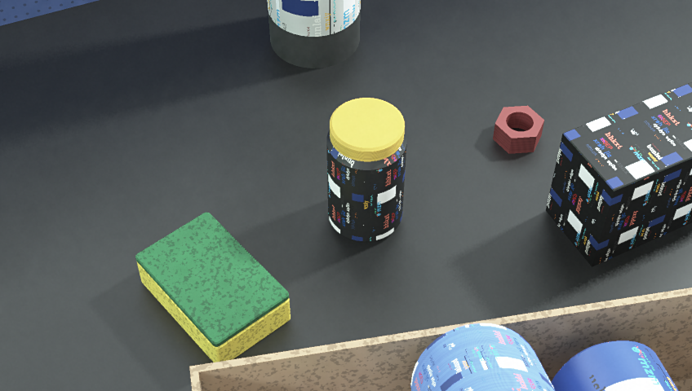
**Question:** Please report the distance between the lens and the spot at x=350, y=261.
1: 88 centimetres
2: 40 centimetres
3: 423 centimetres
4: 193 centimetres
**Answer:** 1: 88 centimetres

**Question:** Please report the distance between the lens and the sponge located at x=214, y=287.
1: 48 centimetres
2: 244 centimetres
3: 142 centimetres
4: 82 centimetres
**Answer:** 4: 82 centimetres

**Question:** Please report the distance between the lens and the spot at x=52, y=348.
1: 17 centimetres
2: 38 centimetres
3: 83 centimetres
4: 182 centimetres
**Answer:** 3: 83 centimetres

